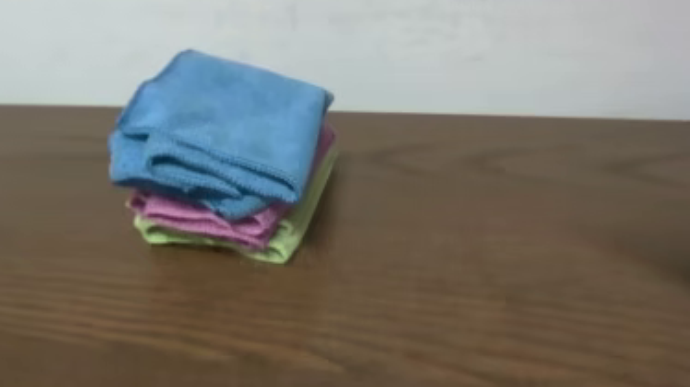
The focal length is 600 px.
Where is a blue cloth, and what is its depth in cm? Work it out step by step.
Location: (214, 139)
Edges: (125, 107), (310, 164)
Span in pixels = √((310 - 125)² + (164 - 107)²) = 194 px
Physical span ≈ 12.8 cm
Depth = focal length · physical span / span in pixels = 600 · 12.8 / 194 = 39.6 cm
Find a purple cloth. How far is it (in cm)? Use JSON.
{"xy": [185, 216], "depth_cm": 39.0}
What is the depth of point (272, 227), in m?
0.391
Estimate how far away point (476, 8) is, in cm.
58.3
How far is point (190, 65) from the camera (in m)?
0.441
